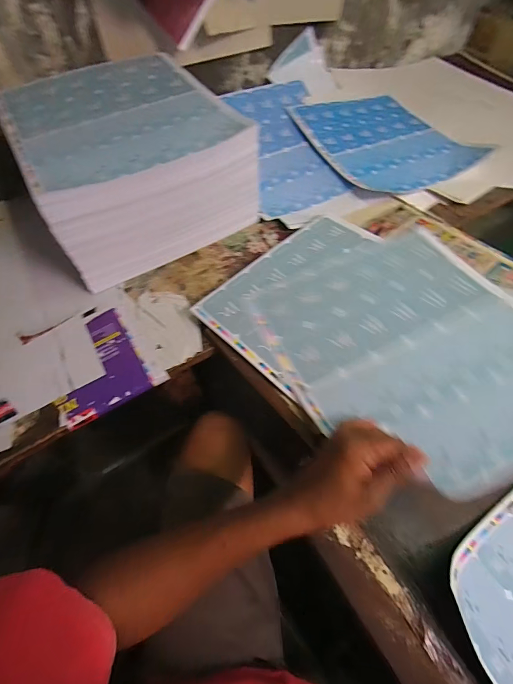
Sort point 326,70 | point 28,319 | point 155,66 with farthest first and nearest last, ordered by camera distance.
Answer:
1. point 326,70
2. point 155,66
3. point 28,319

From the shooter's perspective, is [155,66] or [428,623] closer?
[428,623]

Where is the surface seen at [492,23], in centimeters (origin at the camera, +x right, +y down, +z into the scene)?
(74.7, -101.1, 110.4)

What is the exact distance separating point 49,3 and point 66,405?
0.711 metres

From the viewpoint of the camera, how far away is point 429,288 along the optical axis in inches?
21.59

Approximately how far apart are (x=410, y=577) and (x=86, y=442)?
98.5 cm

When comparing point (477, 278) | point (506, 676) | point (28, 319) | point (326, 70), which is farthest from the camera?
point (326, 70)

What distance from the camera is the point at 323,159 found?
0.819m

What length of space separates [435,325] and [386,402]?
0.494 ft

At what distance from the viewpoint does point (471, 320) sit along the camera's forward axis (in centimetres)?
50.4

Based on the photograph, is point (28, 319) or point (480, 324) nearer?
point (480, 324)

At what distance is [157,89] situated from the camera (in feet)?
2.178

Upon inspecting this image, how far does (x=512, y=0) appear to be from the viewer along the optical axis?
1139 mm

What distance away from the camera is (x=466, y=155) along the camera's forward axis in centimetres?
82.7

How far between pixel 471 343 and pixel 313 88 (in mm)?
848

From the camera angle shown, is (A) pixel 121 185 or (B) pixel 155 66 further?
(B) pixel 155 66

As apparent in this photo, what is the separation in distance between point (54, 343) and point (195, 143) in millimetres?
404

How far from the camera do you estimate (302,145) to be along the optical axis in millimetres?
838

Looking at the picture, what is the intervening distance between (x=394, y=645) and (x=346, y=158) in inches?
35.26

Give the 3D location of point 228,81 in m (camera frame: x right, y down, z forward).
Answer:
(-0.072, -0.663, 0.877)

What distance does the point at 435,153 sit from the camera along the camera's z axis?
2.767 ft

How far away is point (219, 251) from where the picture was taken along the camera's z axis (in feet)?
2.277

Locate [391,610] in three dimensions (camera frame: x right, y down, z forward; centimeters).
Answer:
(17.3, 34.4, 44.7)
